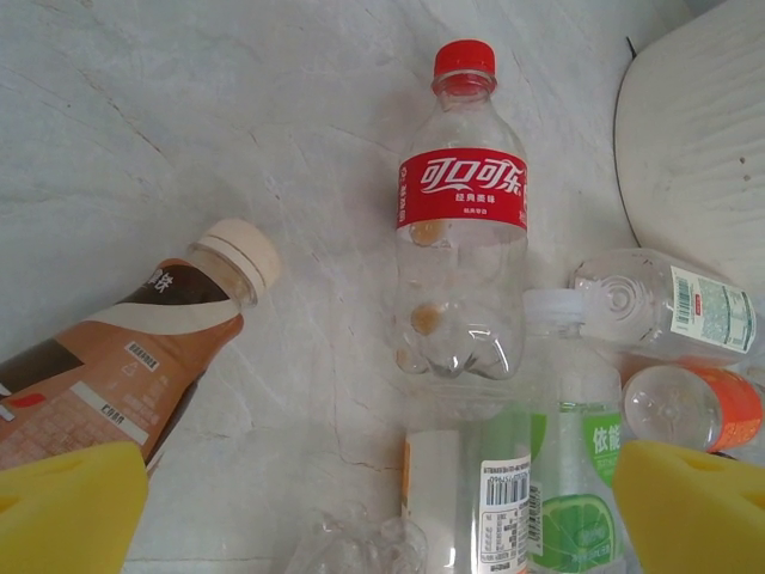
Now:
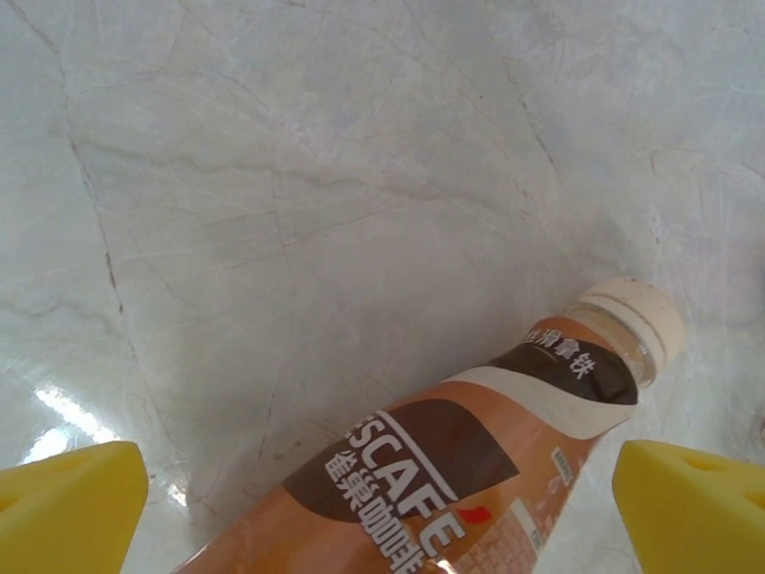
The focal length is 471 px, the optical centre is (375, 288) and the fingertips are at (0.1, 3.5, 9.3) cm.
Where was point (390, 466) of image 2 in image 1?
out of view
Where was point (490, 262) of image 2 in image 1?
[123, 243]
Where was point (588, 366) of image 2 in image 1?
[168, 281]
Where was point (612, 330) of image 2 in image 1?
[208, 260]
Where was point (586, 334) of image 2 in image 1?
[178, 263]
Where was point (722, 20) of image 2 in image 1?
[279, 22]
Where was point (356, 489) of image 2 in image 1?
out of view
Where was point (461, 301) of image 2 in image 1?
[104, 281]
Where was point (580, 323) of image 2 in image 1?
[181, 259]
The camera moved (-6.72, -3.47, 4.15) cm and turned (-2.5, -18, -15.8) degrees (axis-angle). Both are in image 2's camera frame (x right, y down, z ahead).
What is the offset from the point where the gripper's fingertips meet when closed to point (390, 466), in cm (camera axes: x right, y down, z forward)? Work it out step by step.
In image 1: out of view, so can't triangulate
Depth by eye ≈ 10.5 cm
Right of the camera = (x - centre x) × depth / focal length = (390 - 375) × 10.5 / 471 = 0.3 cm
Down from the camera = (y - centre y) × depth / focal length = (466 - 288) × 10.5 / 471 = 4.0 cm
Offset = (right, down, depth) - fingertips = (0.3, 4.0, 10.5) - (0.1, 3.5, 9.3) = (0.2, 0.5, 1.2) cm
Between the fingers? maybe
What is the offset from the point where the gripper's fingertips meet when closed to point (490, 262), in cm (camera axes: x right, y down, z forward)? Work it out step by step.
In image 1: (123, 243)
Lens distortion: small
Corrected for the turn = (123, 243) rotated by (2.5, 18, 15.8) degrees = (310, 186)
Parallax in x = 310 - 490 = -180 px
Pixels from centre = 310 - 375 = -65 px
Depth = (focal length × move right - pixels from centre × move ahead) / parallax = (471 × (-6.72) - (-65) × 4.15) / (-180) = (-3165.12 - (-269.75)) / (-180) = -2895.37 / (-180) = 16.1 cm
Right of the camera = (x - centre x) × depth / focal length = (490 - 375) × 16.1 / 471 = 3.9 cm
Down from the camera = (y - centre y) × depth / focal length = (262 - 288) × 16.1 / 471 = -0.9 cm
Offset = (right, down, depth) - fingertips = (3.9, -0.9, 16.1) - (0.1, 3.5, 9.3) = (3.8, -4.4, 6.8) cm
Between the fingers? no
